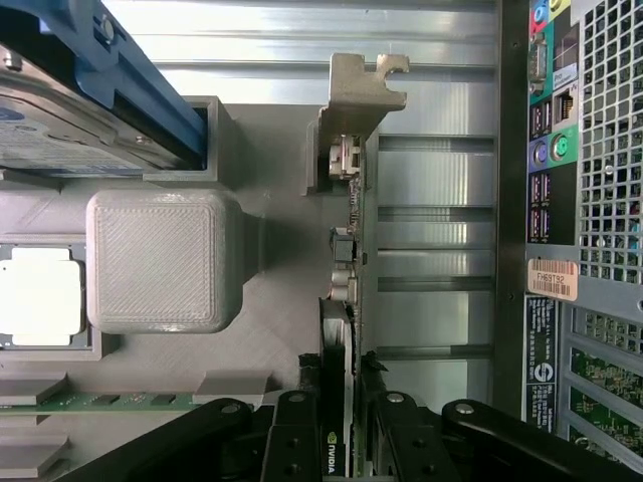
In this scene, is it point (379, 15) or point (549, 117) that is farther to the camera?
point (379, 15)

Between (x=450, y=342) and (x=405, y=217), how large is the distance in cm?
7.7

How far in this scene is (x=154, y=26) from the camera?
218 millimetres

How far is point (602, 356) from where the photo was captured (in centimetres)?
18.1

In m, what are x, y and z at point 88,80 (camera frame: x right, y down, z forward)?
(-0.052, -0.037, 0.087)

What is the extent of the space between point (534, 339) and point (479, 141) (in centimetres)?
11.4

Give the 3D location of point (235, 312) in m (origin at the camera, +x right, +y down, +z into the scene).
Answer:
(-0.018, 0.014, 0.083)

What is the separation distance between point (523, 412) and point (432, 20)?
22.2cm

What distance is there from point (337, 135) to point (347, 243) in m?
0.04

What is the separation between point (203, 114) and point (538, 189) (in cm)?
16.7

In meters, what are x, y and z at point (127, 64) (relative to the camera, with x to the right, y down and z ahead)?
(-0.050, -0.047, 0.102)

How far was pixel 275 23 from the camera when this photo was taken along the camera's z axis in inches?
8.62

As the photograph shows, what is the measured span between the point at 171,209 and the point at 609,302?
0.16 metres

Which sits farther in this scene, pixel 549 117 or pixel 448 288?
pixel 448 288

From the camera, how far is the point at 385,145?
0.22m

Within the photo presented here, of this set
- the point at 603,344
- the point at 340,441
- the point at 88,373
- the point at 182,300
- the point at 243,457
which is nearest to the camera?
the point at 182,300

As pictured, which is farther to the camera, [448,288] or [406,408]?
[448,288]

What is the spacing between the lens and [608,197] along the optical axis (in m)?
0.15

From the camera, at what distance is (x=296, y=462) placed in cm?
7.7

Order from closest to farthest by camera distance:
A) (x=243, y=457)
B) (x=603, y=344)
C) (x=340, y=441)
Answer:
(x=243, y=457) < (x=340, y=441) < (x=603, y=344)

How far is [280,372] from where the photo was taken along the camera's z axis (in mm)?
218

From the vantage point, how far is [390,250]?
224 millimetres

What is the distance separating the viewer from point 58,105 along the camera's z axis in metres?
0.09
